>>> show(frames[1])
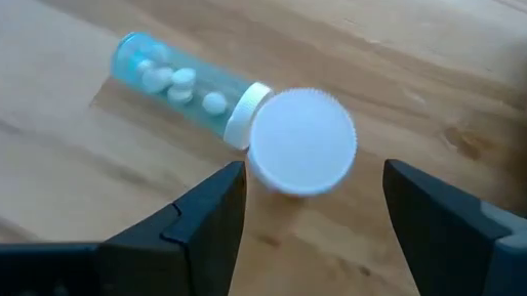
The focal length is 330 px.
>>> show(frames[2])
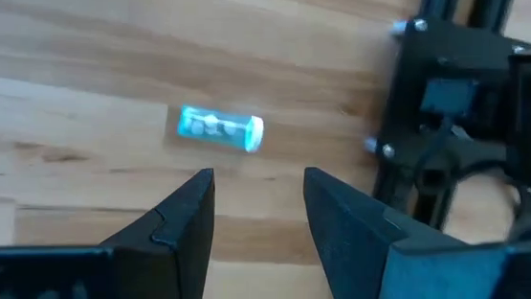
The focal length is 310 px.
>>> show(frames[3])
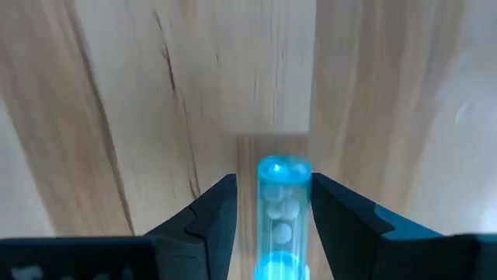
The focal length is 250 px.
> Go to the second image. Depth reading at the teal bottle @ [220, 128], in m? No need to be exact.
0.25 m
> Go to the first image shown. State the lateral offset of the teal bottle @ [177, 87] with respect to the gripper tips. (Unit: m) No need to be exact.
left 0.06 m
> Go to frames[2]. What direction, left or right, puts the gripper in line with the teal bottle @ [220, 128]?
left
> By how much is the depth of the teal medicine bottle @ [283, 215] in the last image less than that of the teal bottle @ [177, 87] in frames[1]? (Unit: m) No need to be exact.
0.03 m
